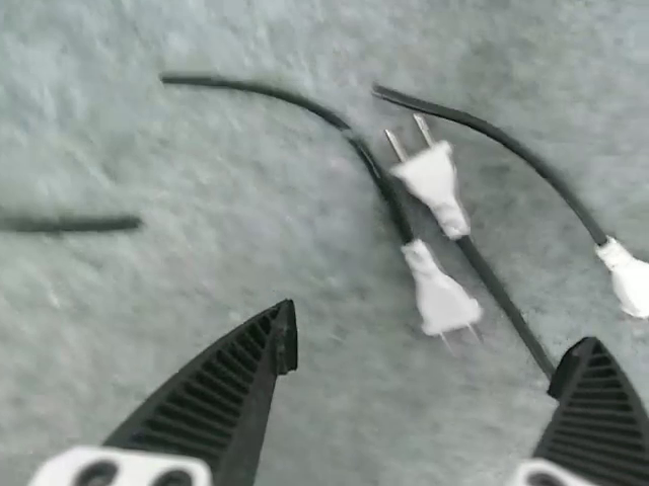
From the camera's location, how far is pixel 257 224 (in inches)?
7.25

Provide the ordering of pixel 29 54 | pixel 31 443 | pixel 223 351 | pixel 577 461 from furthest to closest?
pixel 31 443, pixel 29 54, pixel 223 351, pixel 577 461

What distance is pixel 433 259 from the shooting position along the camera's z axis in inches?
7.63

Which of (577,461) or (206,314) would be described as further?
(206,314)

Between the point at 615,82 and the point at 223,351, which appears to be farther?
the point at 615,82

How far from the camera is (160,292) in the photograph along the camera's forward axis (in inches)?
7.17

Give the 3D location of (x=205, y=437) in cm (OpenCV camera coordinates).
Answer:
(-2.3, 3.6, 8.4)

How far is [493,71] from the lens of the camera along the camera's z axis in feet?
0.628

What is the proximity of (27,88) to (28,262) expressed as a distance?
6.4 cm

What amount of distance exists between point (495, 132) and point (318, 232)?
0.283ft

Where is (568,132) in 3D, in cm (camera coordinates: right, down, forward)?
(10.2, -4.9, 20.1)

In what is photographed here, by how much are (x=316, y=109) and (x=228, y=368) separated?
0.375 feet

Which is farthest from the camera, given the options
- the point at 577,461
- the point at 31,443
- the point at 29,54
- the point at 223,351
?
the point at 31,443

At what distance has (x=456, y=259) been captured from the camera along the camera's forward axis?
0.201 metres

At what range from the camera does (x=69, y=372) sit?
7.13 inches

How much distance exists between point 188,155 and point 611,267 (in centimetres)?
19.5

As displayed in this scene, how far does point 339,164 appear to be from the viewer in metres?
0.186

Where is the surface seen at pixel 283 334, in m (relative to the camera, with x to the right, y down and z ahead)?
(-0.013, 0.023, 0.115)

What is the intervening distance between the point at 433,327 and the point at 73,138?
0.160m

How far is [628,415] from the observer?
8.8cm

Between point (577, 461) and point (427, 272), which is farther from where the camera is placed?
point (427, 272)

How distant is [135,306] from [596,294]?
0.205 m

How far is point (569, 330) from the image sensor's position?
21.6 cm
